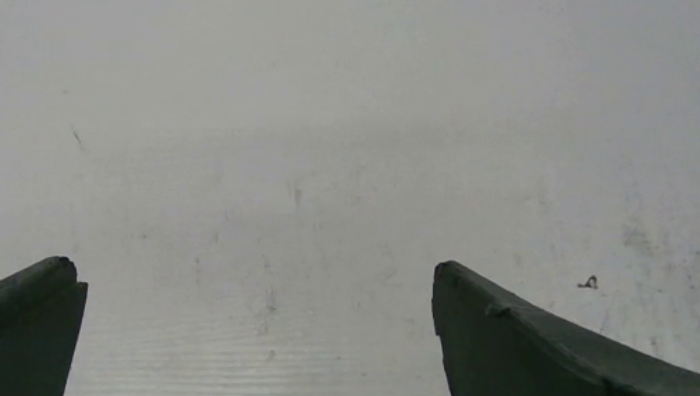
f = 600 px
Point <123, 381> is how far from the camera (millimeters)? 262 mm
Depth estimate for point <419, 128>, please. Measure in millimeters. 338 mm
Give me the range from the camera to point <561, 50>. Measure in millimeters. 374 mm
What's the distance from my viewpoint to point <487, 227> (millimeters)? 322 mm
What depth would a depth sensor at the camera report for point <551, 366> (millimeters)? 88 mm
